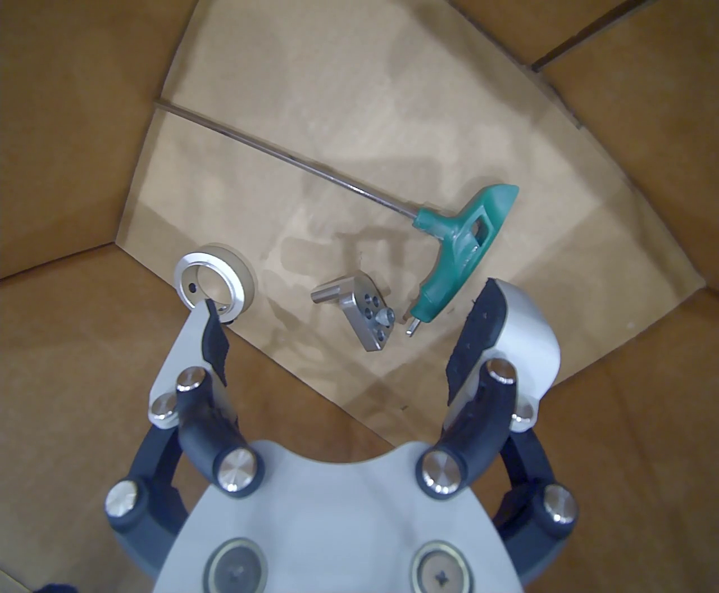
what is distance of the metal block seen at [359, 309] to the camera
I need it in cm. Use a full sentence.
The metal block seen at [359, 309] is at a depth of 14.6 centimeters.
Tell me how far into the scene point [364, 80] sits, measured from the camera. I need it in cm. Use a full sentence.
In camera coordinates, point [364, 80] has a depth of 11.8 centimeters.
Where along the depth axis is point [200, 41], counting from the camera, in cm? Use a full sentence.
Point [200, 41] lies at roughly 12.2 centimeters from the camera.
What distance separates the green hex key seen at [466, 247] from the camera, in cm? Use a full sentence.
The distance between the lens and the green hex key seen at [466, 247] is 12.6 centimeters.
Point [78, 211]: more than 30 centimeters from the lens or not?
no
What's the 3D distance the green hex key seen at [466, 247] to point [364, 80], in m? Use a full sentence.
The distance separating the green hex key seen at [466, 247] and point [364, 80] is roughly 0.090 meters.
